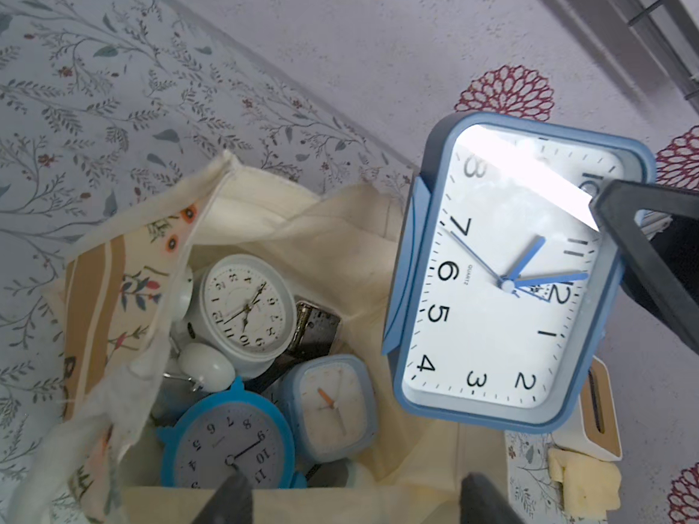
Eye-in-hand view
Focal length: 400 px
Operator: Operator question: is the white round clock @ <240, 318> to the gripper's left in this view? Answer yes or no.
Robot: Yes.
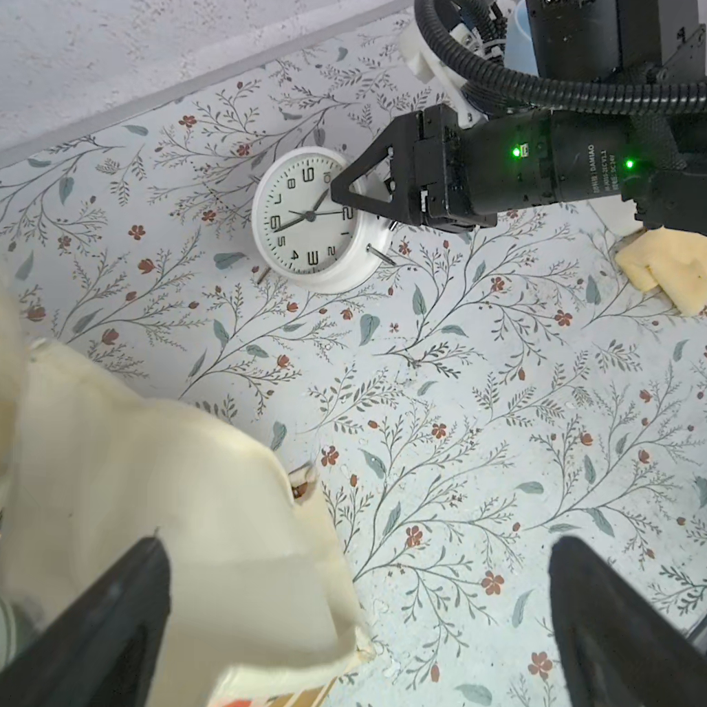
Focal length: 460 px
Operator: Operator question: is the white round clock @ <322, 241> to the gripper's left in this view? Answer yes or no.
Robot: Yes.
